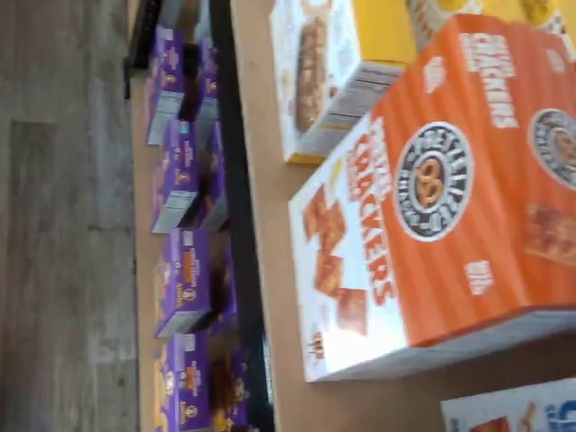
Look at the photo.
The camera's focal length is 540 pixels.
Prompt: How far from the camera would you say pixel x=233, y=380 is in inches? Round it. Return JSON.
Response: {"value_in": 35}

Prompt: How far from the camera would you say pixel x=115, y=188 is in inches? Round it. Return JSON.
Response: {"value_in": 45}

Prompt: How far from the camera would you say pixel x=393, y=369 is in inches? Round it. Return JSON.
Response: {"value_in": 13}

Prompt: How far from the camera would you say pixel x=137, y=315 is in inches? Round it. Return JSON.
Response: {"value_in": 40}

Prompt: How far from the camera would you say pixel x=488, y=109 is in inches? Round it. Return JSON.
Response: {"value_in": 9}

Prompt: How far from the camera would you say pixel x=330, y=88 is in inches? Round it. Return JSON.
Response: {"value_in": 14}

